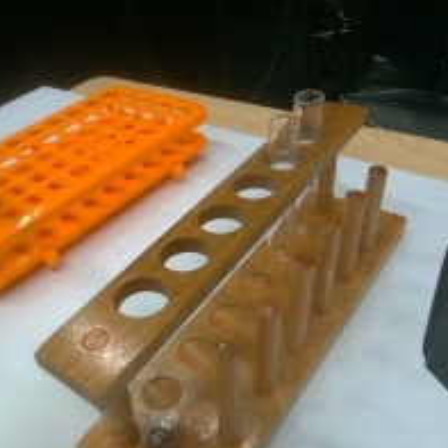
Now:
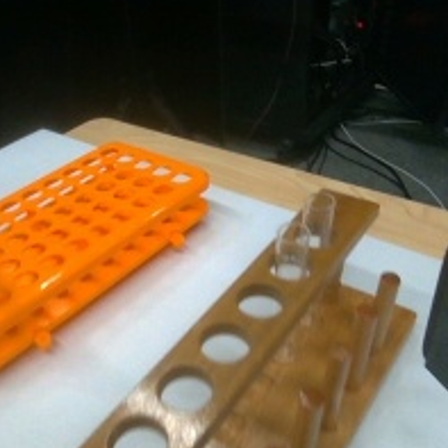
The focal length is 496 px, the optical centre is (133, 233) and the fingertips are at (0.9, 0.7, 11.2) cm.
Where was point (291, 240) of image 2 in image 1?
[282, 137]
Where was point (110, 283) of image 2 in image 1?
[112, 208]
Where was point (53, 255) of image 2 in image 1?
[57, 182]
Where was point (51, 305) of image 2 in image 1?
[56, 227]
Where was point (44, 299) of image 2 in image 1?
[49, 219]
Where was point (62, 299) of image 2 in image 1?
[67, 221]
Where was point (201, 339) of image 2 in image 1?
[199, 220]
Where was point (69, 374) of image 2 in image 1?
[76, 288]
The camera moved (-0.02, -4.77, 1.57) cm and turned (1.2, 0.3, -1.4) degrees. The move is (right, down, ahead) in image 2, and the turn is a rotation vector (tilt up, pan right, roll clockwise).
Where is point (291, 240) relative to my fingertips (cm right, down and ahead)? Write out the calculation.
In image 1: (282, 137)
Lens distortion: small
Without the rotation = (282, 137) rotated by (-1.2, -0.3, 1.4) degrees = (281, 151)
Parallax in y = 151 - 240 = -89 px
Pixels from centre = 151 - 233 = -82 px
Depth = (focal length · move down - pixels from centre · move ahead) / parallax = (496 · (-4.77) - (-82) · 1.57) / (-89) = (-2365.92 - (-128.74)) / (-89) = -2237.18 / (-89) = 25.1 cm
Right of the camera = (x - centre x) · depth / focal length = (291 - 133) · 25.1 / 496 = 8.0 cm
Down from the camera = (y - centre y) · depth / focal length = (240 - 233) · 25.1 / 496 = 0.4 cm
Offset = (right, down, depth) - fingertips = (8.0, 0.4, 25.1) - (0.9, 0.7, 11.2) = (7.1, -0.3, 13.9) cm
Would closing now pinch that exact spot? no
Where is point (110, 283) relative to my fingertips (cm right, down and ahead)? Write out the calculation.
In image 1: (112, 208)
Lens distortion: small
Without the rotation = (112, 208) rotated by (-1.2, -0.3, 1.4) degrees = (110, 218)
Parallax in y = 218 - 283 = -65 px
Pixels from centre = 218 - 233 = -15 px
Depth = (focal length · move down - pixels from centre · move ahead) / parallax = (496 · (-4.77) - (-15) · 1.57) / (-65) = (-2365.92 - (-23.55)) / (-65) = -2342.37 / (-65) = 36.0 cm
Right of the camera = (x - centre x) · depth / focal length = (110 - 133) · 36.0 / 496 = -1.7 cm
Down from the camera = (y - centre y) · depth / focal length = (283 - 233) · 36.0 / 496 = 3.6 cm
Offset = (right, down, depth) - fingertips = (-1.7, 3.6, 36.0) - (0.9, 0.7, 11.2) = (-2.6, 2.9, 24.8) cm
Would closing now pinch that exact spot? no
